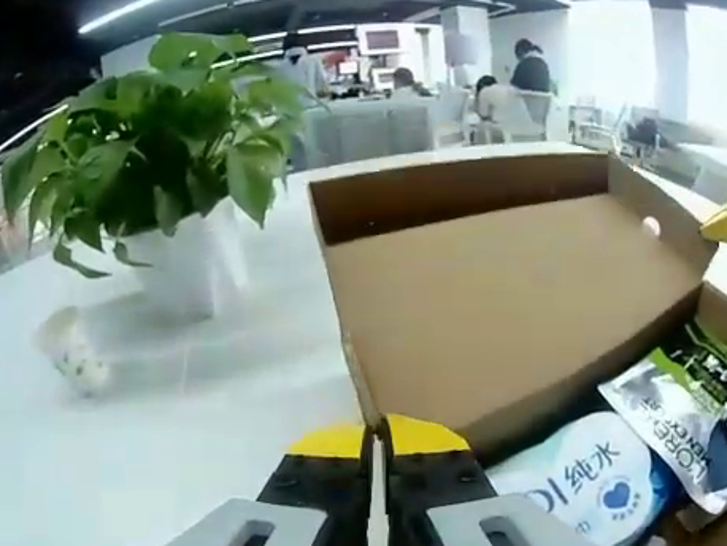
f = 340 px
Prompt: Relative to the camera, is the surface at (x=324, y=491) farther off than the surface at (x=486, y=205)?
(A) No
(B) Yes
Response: A

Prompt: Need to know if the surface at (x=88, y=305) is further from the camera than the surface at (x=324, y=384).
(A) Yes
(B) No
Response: A

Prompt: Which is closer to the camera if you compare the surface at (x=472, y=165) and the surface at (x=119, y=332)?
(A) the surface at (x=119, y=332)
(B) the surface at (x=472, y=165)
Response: B

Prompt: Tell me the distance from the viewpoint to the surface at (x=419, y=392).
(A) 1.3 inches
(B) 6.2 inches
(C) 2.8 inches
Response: B

